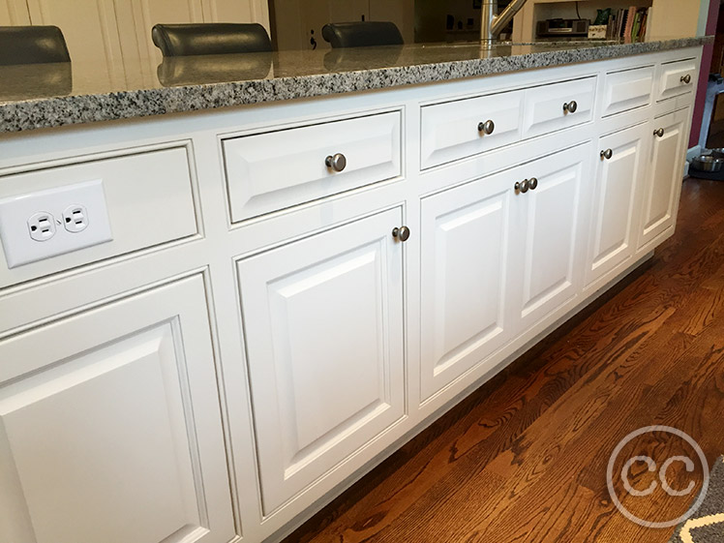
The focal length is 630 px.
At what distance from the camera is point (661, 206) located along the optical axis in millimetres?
2402

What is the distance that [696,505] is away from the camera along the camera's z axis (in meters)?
1.27

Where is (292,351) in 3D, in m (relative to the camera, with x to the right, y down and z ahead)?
(-0.11, 0.13, 1.04)

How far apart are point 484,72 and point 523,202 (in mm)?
394

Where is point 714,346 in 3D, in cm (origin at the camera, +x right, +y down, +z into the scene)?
(107, 23, 191)

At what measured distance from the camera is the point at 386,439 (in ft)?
4.31

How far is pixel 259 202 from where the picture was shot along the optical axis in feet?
3.02

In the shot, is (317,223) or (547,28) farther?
(547,28)

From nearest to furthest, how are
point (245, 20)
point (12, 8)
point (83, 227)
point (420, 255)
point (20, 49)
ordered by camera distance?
point (83, 227)
point (420, 255)
point (20, 49)
point (12, 8)
point (245, 20)

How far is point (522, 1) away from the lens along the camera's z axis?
212cm

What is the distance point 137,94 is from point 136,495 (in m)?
0.54

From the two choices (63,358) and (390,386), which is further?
(390,386)

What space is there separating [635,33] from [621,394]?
2.86 metres

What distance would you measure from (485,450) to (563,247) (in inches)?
25.3

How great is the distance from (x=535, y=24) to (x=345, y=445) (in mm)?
3647

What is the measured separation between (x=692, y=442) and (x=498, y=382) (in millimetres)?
491

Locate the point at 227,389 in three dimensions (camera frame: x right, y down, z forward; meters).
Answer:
(-0.20, 0.18, 0.95)

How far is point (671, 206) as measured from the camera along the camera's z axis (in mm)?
2496

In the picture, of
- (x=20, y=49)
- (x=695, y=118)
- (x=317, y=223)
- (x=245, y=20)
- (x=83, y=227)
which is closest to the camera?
(x=83, y=227)

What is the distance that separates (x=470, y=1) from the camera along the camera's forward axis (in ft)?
20.1

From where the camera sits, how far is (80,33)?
2.78 m

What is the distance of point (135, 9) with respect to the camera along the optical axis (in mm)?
2912

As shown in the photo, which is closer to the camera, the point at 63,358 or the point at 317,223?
the point at 63,358
